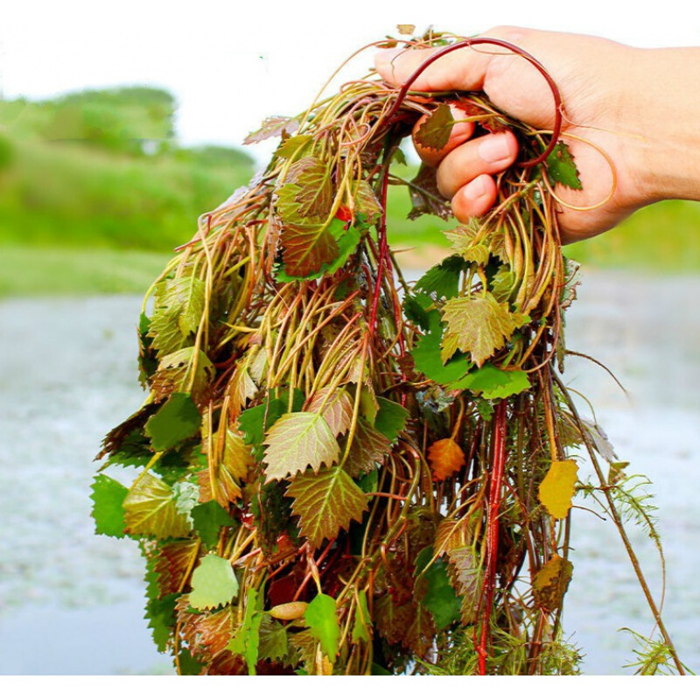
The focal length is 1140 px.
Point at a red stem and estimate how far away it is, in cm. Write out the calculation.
Position in the image: (492, 532)
Edges: (481, 674), (502, 401)
Apparent span = √((502 - 481)² + (674 - 401)²) = 274 px
Actual span ≈ 13.3 cm
Distance from the camera = focal length × actual span / apparent span = 1140 × 13.3 / 274 = 55.3 cm
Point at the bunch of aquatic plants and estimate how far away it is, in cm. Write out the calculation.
Position in the image: (360, 415)
Edges: (321, 673), (422, 38)
Apparent span = √((422 - 321)² + (673 - 38)²) = 643 px
Actual span ≈ 32.1 cm
Distance from the camera = focal length × actual span / apparent span = 1140 × 32.1 / 643 = 56.9 cm
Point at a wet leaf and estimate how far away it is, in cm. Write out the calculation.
Position in the image: (479, 325)
Edges: (447, 326), (527, 321)
Apparent span = √((527 - 447)² + (326 - 321)²) = 80 px
Actual span ≈ 3.7 cm
Distance from the camera = focal length × actual span / apparent span = 1140 × 3.7 / 80 = 52.7 cm
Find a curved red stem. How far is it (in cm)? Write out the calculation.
Position in the image: (503, 45)
Edges: (423, 63), (561, 110)
Apparent span = √((561 - 423)² + (110 - 63)²) = 146 px
Actual span ≈ 7.0 cm
Distance from the camera = focal length × actual span / apparent span = 1140 × 7.0 / 146 = 54.7 cm
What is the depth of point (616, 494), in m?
0.594
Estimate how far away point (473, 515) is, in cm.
56.3
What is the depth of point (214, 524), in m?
0.560
